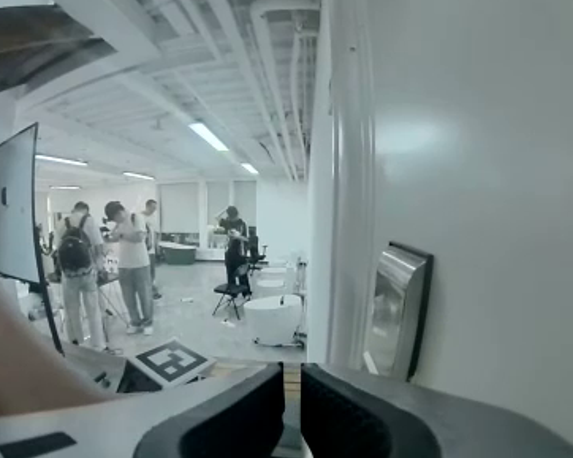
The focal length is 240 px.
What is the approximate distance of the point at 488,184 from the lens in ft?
0.254

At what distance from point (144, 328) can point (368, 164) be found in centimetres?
336.3

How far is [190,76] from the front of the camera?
1887mm

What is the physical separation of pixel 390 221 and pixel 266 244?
4.054 meters

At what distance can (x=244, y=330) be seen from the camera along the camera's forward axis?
9.376 ft

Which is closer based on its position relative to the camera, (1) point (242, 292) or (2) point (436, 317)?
(2) point (436, 317)

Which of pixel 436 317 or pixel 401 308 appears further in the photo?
pixel 401 308

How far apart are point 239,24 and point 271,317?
2.550m

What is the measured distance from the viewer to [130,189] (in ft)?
13.236

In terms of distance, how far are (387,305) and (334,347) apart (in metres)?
0.197

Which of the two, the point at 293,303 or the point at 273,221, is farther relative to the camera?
the point at 273,221

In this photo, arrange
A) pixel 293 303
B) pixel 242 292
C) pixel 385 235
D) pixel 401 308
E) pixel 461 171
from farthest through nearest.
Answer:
pixel 242 292 → pixel 293 303 → pixel 385 235 → pixel 401 308 → pixel 461 171

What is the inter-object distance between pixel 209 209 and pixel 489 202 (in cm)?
437.3

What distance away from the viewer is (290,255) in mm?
4204

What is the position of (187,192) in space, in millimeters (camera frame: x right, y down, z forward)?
(-1805, -679, 4163)

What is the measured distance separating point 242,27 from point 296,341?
288.1 centimetres

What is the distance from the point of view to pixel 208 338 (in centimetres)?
266.5

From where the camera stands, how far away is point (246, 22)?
1.125 m

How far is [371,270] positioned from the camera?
24.1cm

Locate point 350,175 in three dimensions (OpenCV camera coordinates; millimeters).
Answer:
(79, -67, 288)

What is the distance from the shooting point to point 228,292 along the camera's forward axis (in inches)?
137.38

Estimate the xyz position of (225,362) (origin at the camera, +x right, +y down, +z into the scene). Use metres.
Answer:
(-0.639, 1.382, 2.230)

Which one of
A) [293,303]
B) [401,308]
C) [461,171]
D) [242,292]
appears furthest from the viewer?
[242,292]
